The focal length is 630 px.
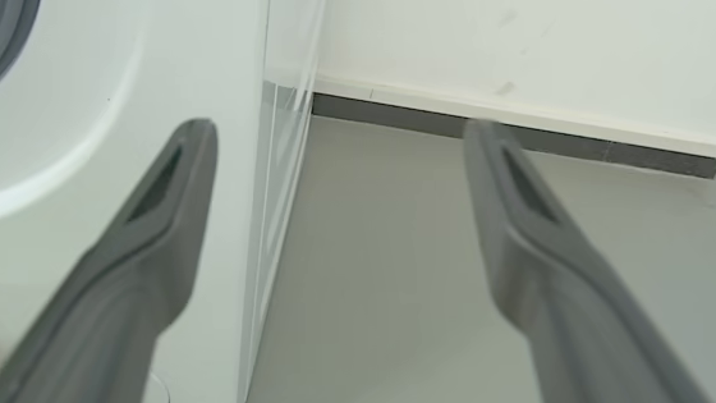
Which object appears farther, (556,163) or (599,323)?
(556,163)

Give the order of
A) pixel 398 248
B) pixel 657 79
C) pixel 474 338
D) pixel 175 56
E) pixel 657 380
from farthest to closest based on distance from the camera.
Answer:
pixel 657 79 → pixel 398 248 → pixel 474 338 → pixel 175 56 → pixel 657 380

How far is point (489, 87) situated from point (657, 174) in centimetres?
32.4

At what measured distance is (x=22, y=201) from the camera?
0.42 meters

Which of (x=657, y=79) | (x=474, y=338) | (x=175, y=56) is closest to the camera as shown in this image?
(x=175, y=56)

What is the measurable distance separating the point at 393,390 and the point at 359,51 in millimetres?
529

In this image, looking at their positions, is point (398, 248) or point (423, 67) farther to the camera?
point (423, 67)

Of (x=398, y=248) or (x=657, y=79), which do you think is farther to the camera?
(x=657, y=79)

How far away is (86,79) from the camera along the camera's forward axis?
1.228 ft

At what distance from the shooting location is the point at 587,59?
96.3 cm

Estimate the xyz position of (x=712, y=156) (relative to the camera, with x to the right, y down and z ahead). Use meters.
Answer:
(0.579, -0.075, 1.048)

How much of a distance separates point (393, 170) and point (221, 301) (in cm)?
55.9

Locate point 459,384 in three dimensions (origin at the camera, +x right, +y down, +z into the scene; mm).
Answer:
(107, 192, 714)

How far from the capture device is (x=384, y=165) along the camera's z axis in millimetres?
994

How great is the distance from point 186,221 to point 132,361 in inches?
0.87

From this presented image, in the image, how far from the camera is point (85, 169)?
39.4cm

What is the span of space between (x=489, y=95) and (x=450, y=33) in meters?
0.13

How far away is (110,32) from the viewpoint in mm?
351

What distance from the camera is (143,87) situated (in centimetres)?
35.3

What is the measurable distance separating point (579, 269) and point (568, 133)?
101.5 centimetres

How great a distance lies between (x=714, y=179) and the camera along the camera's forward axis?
1.08 m

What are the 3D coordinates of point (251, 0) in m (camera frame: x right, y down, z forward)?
(-0.056, -0.104, 0.314)

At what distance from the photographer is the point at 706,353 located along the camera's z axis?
785 millimetres
